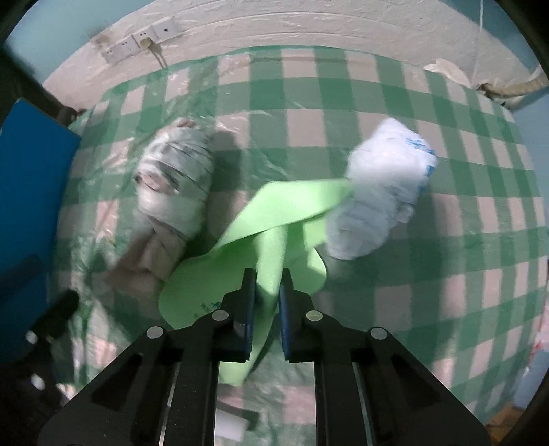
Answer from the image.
Is the spot at pixel (x=420, y=276) at less than 0.06 m from the camera?
no

depth from camera for the spot at pixel (x=342, y=127)
0.146 m

What's the camera's distance to the spot at pixel (x=274, y=352)?
0.120 m

